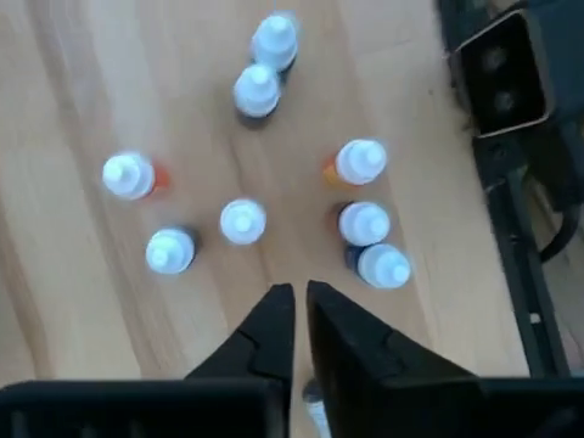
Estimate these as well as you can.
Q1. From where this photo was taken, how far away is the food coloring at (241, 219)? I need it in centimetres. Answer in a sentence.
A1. The food coloring at (241, 219) sits 14 centimetres from the camera.

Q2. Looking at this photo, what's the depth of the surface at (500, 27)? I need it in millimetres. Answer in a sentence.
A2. The estimated depth of the surface at (500, 27) from the camera is 159 millimetres.

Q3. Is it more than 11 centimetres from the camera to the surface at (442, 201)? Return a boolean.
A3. true

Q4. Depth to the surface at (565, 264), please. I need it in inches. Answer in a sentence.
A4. The surface at (565, 264) sits 8 inches from the camera.

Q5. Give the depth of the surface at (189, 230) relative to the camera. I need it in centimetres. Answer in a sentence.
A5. The surface at (189, 230) has a depth from the camera of 18 centimetres.

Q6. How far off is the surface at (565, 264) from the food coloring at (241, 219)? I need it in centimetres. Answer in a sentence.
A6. As the crow flies, the food coloring at (241, 219) to the surface at (565, 264) is 18 centimetres.

